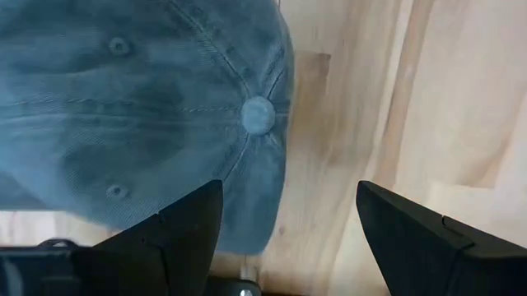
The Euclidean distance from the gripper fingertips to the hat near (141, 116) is 2.9 in.
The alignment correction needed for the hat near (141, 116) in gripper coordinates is 2.6 in left and 1.1 in up.
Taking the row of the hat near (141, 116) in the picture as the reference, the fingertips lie below it.
